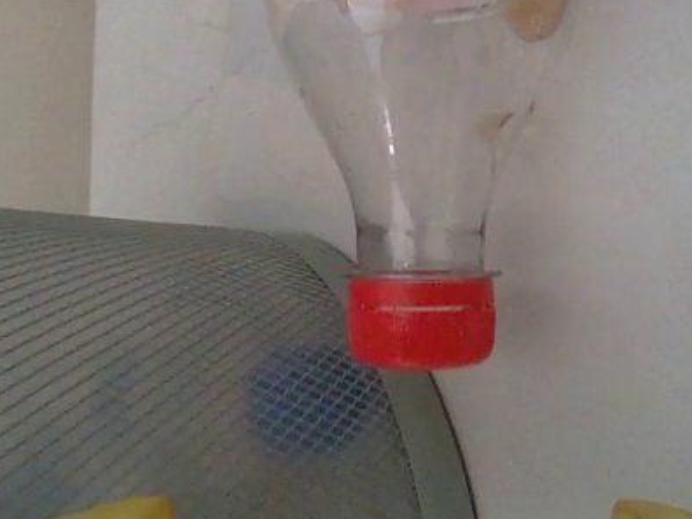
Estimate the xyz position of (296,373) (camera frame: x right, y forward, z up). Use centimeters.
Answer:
(-1.2, 16.1, -2.7)

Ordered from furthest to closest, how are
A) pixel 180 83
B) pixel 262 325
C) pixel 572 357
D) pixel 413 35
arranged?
pixel 180 83, pixel 262 325, pixel 572 357, pixel 413 35

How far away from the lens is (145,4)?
38.3 cm

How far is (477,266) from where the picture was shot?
13.2 centimetres

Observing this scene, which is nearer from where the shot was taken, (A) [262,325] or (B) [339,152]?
(B) [339,152]

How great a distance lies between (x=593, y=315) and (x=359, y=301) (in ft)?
0.165

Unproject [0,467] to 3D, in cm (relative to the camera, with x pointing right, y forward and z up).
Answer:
(-5.9, 11.8, -3.6)

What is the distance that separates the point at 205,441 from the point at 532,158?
0.309ft

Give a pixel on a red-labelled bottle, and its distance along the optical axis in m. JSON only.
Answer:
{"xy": [422, 79], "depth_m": 0.123}

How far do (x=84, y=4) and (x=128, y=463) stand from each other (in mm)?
479

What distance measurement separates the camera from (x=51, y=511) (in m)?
0.117

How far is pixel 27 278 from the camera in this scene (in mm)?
151

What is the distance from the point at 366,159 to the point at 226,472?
6.8 cm

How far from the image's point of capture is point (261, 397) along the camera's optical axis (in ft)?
0.500

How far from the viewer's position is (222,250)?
0.637ft

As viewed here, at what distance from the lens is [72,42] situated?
20.56 inches

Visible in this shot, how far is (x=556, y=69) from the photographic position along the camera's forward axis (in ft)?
0.492

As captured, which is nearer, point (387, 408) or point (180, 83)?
point (387, 408)
